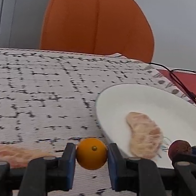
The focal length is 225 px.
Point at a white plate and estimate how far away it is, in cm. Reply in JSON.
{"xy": [116, 102], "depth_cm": 32.5}
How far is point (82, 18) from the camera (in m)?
0.746
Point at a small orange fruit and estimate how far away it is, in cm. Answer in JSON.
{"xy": [91, 157], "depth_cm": 14.0}
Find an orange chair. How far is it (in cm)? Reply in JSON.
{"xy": [96, 22], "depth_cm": 80.7}
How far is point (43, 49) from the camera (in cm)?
65.6
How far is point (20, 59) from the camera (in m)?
0.421
